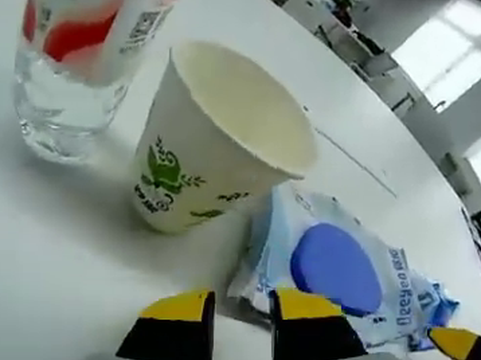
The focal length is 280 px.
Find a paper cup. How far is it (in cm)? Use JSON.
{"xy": [226, 136], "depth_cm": 8.7}
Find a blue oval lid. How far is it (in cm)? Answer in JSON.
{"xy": [331, 266], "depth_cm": 19.2}
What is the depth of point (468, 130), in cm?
221.2
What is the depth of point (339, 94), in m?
0.54
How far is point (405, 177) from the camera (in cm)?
52.8
